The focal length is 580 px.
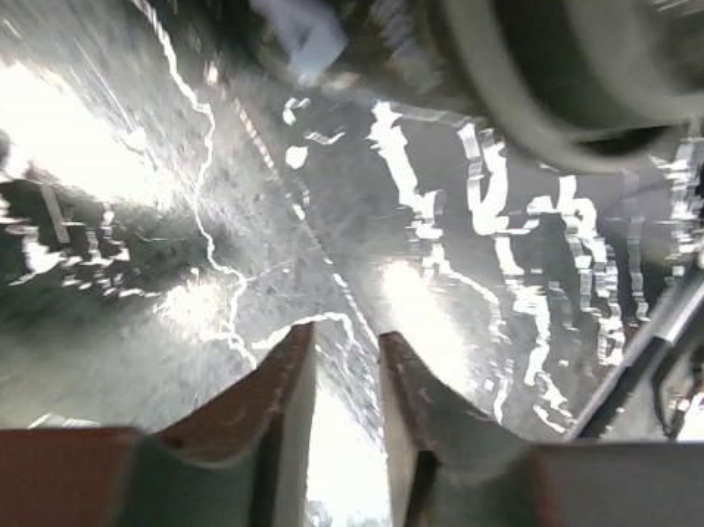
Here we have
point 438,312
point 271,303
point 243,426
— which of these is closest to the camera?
point 243,426

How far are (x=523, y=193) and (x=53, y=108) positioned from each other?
0.19 metres

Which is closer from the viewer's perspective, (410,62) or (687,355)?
(410,62)

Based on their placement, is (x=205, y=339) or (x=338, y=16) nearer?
(x=338, y=16)

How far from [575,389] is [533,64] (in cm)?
29.9

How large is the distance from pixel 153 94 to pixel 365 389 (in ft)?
0.44

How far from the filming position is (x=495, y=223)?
0.821 feet

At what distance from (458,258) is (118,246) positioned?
13.8 cm

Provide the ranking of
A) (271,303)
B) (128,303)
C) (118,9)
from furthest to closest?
(271,303) → (128,303) → (118,9)

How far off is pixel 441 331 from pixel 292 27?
151 mm

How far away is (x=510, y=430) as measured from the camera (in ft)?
0.27

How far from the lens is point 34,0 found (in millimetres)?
126

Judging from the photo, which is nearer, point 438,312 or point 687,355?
point 438,312

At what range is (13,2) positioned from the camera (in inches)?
4.87

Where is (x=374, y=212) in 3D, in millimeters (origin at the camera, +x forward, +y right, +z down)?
(205, 8, -18)

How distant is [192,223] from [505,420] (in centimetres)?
10.9

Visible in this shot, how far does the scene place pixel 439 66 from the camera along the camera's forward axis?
0.308 feet

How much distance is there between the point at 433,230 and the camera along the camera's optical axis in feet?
0.74

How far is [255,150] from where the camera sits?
169 millimetres

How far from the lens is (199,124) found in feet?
0.51

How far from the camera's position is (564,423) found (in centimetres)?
34.5

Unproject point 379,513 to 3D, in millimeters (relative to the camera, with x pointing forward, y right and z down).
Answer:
(253, 12, 111)

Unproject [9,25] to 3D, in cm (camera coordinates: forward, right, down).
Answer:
(12.4, -7.4, -5.2)
